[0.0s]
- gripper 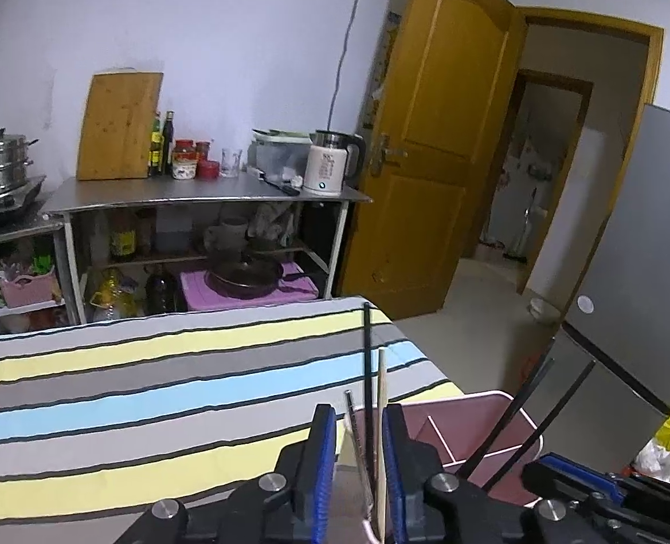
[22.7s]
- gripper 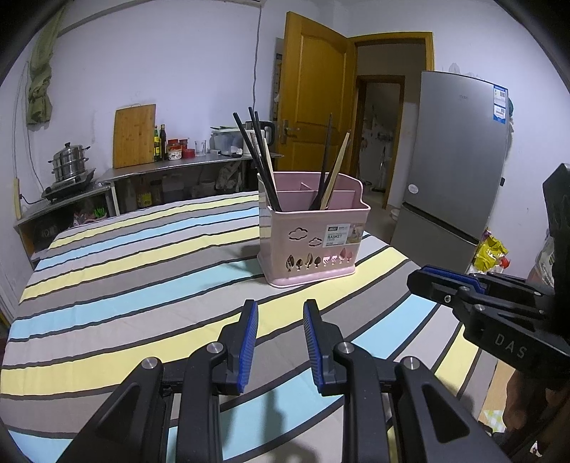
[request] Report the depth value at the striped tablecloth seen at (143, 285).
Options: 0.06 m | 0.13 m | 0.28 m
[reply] 0.28 m
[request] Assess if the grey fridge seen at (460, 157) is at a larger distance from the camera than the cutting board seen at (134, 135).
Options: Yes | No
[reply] No
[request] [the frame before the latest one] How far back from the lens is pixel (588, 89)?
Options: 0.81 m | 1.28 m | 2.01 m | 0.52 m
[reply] 2.01 m
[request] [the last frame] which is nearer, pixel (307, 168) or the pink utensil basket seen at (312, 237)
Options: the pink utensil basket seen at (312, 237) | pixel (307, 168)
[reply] the pink utensil basket seen at (312, 237)
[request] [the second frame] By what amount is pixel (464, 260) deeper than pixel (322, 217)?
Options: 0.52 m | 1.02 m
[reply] 0.52 m
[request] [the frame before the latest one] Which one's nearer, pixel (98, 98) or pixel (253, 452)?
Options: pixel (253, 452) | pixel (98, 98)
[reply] pixel (253, 452)
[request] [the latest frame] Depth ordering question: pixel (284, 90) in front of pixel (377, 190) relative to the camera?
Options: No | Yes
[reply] Yes
